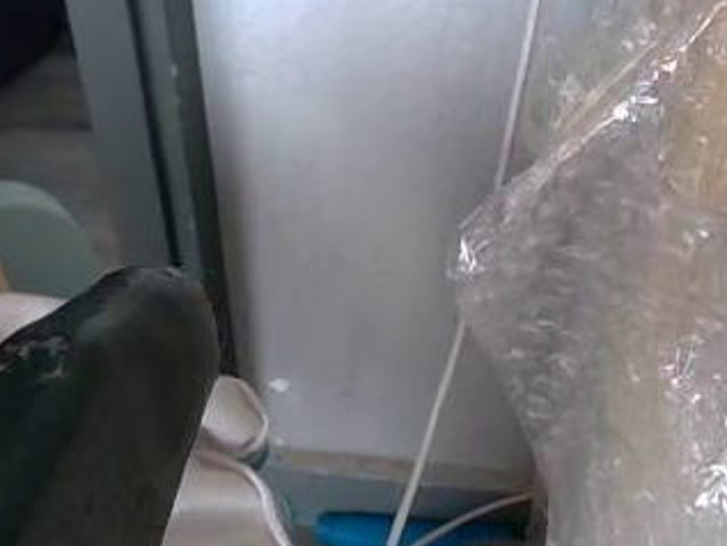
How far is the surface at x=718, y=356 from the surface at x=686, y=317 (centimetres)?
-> 1.0 centimetres
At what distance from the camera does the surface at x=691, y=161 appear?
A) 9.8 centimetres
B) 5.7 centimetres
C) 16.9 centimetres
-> C
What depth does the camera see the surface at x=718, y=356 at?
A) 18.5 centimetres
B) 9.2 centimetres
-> A
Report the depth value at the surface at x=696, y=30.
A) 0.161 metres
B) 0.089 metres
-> A
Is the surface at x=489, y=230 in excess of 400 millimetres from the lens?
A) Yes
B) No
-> B
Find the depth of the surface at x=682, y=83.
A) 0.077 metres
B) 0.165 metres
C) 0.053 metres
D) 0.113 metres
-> B
